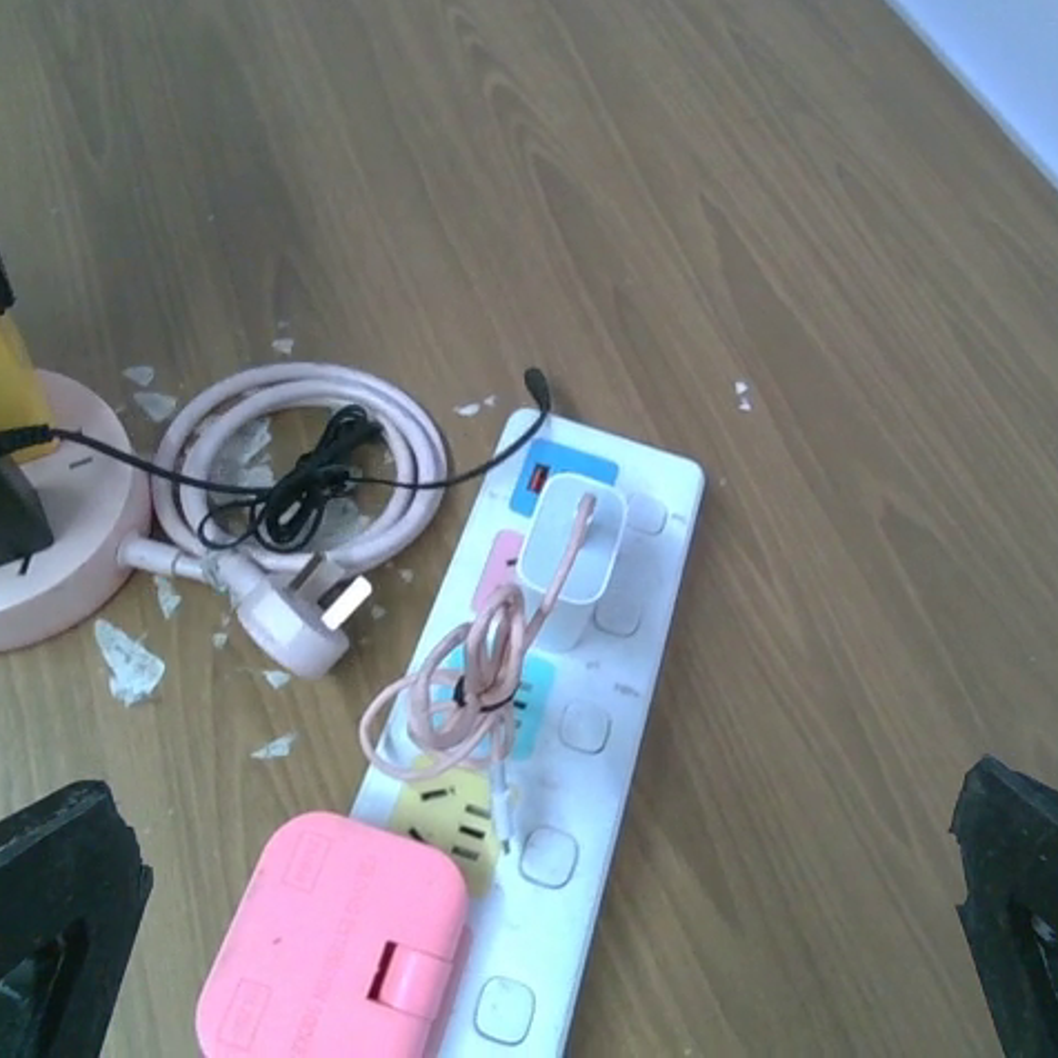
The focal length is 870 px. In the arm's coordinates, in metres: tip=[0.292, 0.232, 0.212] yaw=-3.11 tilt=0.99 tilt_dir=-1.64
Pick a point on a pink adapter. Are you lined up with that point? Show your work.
Pink adapter: pixel (330, 961)
Going straight down, the gripper lands at: (457, 945)
Error right in the picture ≈ -0.032 m
Error up in the picture ≈ -0.004 m
Picture right, in the arm's axes = (cos(yaw), sin(yaw)) = (cos(-3.11), sin(-3.11)) = (-1.000, -0.032)
Picture up, in the arm's axes = (-sin(yaw), cos(yaw)) = (0.032, -1.000)
Move = error right · picture right + error up · picture up = -0.032 · (-1.000, -0.032) + (-0.004) · (0.032, -1.000) = (0.032, 0.005) m
New position = tip + move = (0.292, 0.232) + (0.032, 0.005) = (0.324, 0.237) m
Length of the move = √(0.032² + 0.005²) = 0.032 m
Lined up (within 0.02 m)? 0.032 ≥ 0.02, so no
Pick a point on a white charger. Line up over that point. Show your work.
White charger: pixel (574, 547)
Going straight down, the gripper lands at: (457, 945)
Error right in the picture ≈ 0.021 m
Error up in the picture ≈ 0.083 m
Picture right, in the arm's axes = (cos(yaw), sin(yaw)) = (cos(-3.11), sin(-3.11)) = (-1.000, -0.032)
Picture up, in the arm's axes = (-sin(yaw), cos(yaw)) = (0.032, -1.000)
Move = error right · picture right + error up · picture up = 0.021 · (-1.000, -0.032) + 0.083 · (0.032, -1.000) = (-0.018, -0.084) m
New position = tip + move = (0.292, 0.232) + (-0.018, -0.084) = (0.274, 0.148) m
Length of the move = √((-0.018)² + (-0.084)²) = 0.086 m
Lined up to begin with (within 0.02 m)? 0.086 ≥ 0.02, so no
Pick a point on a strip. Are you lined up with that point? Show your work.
Strip: pixel (607, 727)
Going straight down, the gripper lands at: (457, 945)
Error right in the picture ≈ 0.046 m
Error up in the picture ≈ 0.066 m
Picture right, in the arm's axes = (cos(yaw), sin(yaw)) = (cos(-3.11), sin(-3.11)) = (-1.000, -0.032)
Picture up, in the arm's axes = (-sin(yaw), cos(yaw)) = (0.032, -1.000)
Move = error right · picture right + error up · picture up = 0.046 · (-1.000, -0.032) + 0.066 · (0.032, -1.000) = (-0.044, -0.067) m
New position = tip + move = (0.292, 0.232) + (-0.044, -0.067) = (0.248, 0.165) m
Length of the move = √((-0.044)² + (-0.067)²) = 0.080 m
Lined up (within 0.02 m)? 0.080 ≥ 0.02, so no
